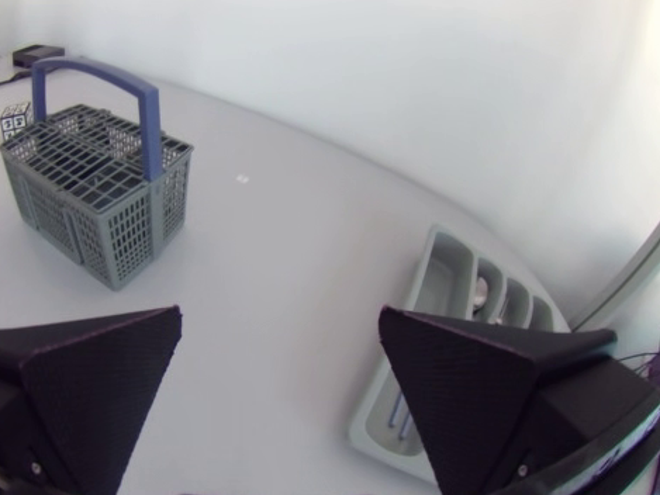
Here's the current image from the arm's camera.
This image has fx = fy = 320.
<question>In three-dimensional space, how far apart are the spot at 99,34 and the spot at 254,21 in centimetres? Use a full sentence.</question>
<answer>Measured point to point, the spot at 99,34 and the spot at 254,21 are 56.3 centimeters apart.</answer>
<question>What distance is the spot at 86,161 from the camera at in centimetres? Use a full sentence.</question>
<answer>From the viewpoint of this photo, the spot at 86,161 is 24.6 centimeters away.</answer>
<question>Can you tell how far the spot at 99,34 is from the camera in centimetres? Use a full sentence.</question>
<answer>The spot at 99,34 lies at roughly 62.7 centimeters from the camera.</answer>
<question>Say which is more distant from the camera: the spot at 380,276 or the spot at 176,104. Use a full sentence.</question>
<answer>Between the spot at 380,276 and the spot at 176,104, the object deeper in the scene is the spot at 176,104.</answer>
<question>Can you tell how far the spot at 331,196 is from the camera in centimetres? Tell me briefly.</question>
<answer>The depth of the spot at 331,196 is 55.2 centimeters.</answer>
